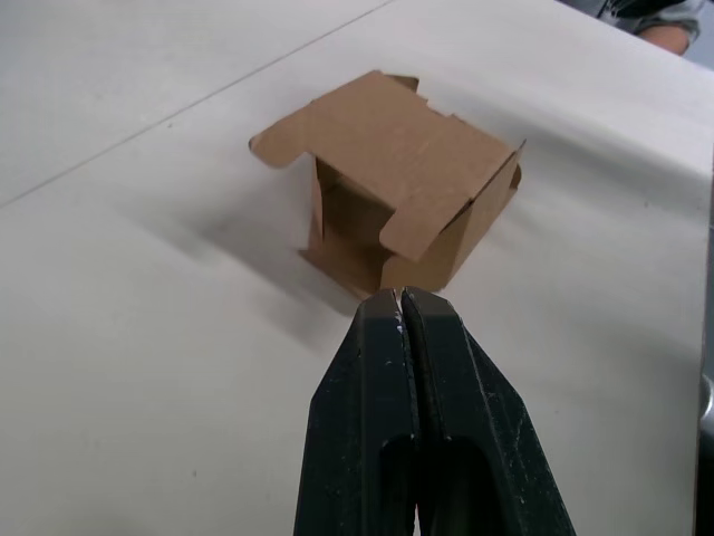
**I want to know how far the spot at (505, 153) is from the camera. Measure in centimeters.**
Somewhere near 22.8 centimeters.

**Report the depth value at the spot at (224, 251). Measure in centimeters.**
I'd estimate 23.2 centimeters.

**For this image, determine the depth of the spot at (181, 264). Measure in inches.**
8.8 inches or so.

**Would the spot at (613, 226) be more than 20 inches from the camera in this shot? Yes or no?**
no

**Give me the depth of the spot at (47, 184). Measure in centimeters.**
That's 23.5 centimeters.

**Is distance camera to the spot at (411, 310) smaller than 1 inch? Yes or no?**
no

